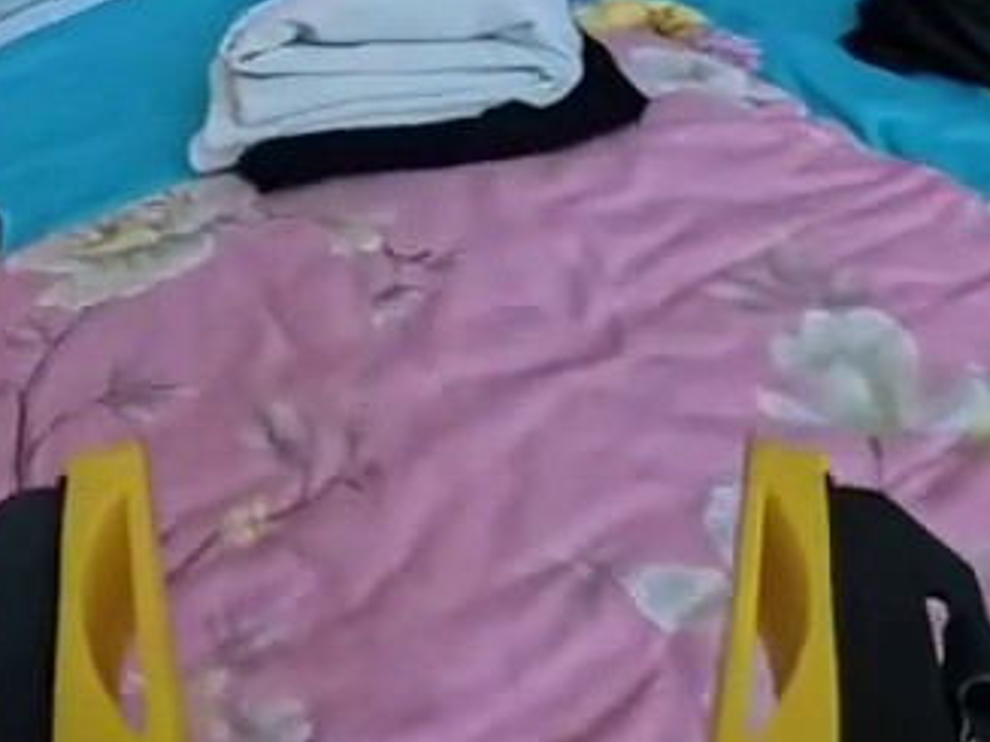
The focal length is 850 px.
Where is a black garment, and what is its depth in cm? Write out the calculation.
Location: (597, 104)
Edge pixels: (281, 190), (626, 75)
Size in the image = √((626 - 281)² + (190 - 75)²) = 364 px
Real size ≈ 25.9 cm
Distance = focal length × real size / size in the image = 850 × 25.9 / 364 = 60.5 cm
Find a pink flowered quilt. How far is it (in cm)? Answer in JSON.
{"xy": [428, 419], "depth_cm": 40.1}
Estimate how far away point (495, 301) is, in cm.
46.0
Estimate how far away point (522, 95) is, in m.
0.557
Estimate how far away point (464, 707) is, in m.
0.306
